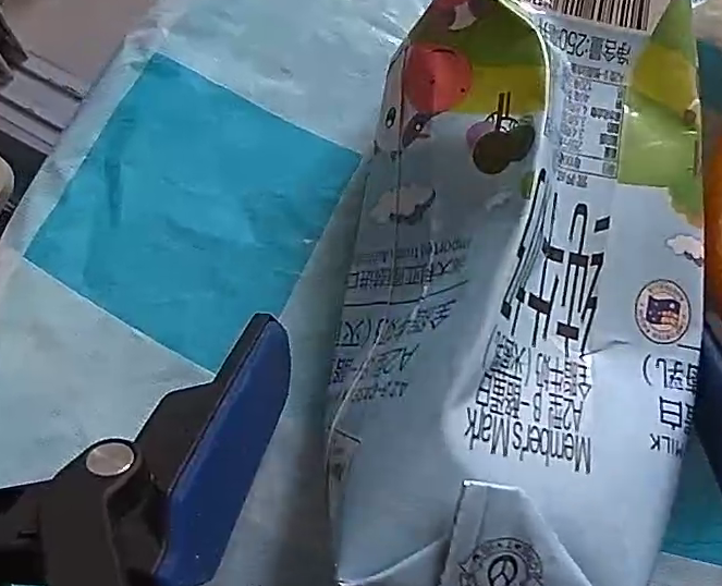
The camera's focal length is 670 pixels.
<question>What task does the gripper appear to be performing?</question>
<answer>Picking up an empty carton</answer>
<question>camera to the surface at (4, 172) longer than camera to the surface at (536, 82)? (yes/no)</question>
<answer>yes</answer>
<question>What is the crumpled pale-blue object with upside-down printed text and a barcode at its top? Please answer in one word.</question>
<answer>Carton</answer>
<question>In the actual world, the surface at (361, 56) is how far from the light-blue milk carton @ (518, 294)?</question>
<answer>82mm</answer>
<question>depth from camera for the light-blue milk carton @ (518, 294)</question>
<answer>95mm</answer>
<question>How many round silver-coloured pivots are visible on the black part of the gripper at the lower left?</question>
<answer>One pivot</answer>
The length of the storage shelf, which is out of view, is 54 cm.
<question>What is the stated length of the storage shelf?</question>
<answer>The stated length of the storage shelf is 54 cm.</answer>
